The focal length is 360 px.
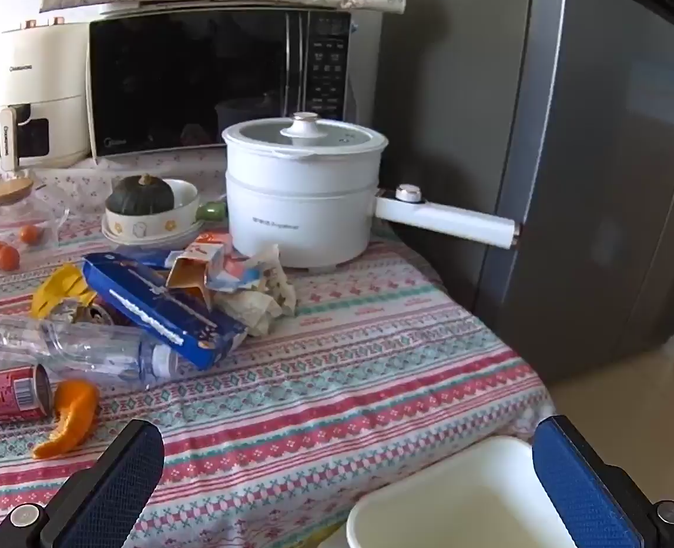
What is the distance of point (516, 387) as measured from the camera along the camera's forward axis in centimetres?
40.4

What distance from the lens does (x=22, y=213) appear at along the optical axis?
1.692 ft

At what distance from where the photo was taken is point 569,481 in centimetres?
7.8

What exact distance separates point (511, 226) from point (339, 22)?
452 millimetres

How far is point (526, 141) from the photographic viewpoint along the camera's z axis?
0.53m

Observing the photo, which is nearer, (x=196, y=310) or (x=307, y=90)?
(x=196, y=310)

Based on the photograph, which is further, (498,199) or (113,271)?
(498,199)

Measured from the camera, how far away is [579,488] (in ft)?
0.24

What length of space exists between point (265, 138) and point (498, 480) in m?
0.54

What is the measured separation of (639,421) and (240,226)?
2.987ft

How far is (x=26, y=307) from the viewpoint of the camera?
0.46m

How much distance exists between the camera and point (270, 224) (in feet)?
1.79

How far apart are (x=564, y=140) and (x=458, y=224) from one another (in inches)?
8.09

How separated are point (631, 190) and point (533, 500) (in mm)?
563

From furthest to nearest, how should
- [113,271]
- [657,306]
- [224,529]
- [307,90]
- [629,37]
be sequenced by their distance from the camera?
1. [657,306]
2. [307,90]
3. [629,37]
4. [113,271]
5. [224,529]

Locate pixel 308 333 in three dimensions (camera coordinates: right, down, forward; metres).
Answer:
(-0.033, 0.067, 0.471)

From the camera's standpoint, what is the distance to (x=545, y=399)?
0.41 meters

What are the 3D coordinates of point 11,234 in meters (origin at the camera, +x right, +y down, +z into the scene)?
(-0.552, -0.070, 0.545)

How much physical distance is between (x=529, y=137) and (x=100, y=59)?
677mm

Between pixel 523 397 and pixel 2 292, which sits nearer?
pixel 523 397

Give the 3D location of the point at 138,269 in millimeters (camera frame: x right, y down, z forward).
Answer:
(-215, -6, 415)

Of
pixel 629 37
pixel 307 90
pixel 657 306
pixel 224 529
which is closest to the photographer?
pixel 224 529

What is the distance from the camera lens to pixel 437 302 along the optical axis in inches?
21.36
